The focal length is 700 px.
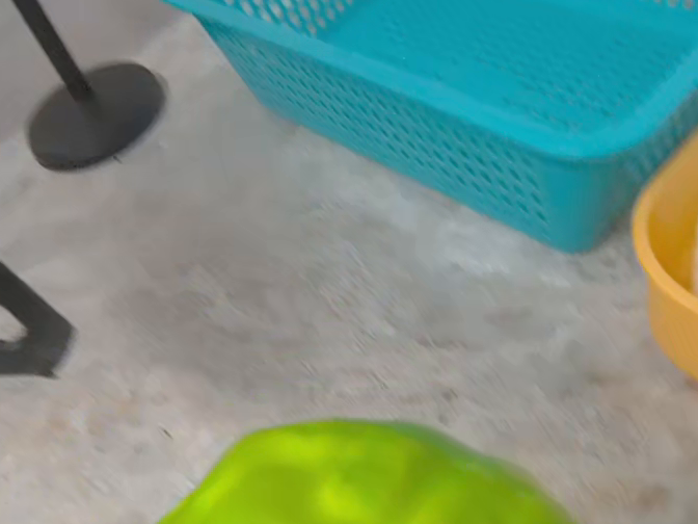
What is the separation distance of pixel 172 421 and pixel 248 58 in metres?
0.230

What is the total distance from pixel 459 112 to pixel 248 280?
17.9cm

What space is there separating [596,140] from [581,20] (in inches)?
10.50

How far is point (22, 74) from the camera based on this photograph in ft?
2.175

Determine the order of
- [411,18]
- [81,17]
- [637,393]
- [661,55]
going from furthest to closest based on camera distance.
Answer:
[81,17], [411,18], [661,55], [637,393]

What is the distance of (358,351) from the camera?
38.2cm

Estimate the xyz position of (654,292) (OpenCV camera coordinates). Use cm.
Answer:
(13.0, 1.3, 29.1)

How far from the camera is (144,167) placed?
0.542m

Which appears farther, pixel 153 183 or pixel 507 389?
pixel 153 183

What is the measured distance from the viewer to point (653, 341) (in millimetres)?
338

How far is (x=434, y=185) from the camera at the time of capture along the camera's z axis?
43.2cm

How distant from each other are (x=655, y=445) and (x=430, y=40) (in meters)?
0.343

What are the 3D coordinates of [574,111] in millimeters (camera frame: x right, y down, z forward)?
(147, -88, 455)

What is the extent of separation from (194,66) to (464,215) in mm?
307

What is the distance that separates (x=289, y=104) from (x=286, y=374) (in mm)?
199

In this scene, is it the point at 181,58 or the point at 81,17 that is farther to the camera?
the point at 81,17

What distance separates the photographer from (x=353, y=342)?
0.387 m

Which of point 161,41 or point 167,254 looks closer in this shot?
point 167,254

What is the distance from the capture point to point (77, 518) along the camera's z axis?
1.186 ft

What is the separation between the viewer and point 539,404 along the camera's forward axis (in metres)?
0.333

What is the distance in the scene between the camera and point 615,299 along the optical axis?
360 millimetres

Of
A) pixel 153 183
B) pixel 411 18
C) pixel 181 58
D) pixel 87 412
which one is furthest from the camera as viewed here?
pixel 181 58

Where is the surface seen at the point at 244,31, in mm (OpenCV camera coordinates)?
(-60, -123, 420)
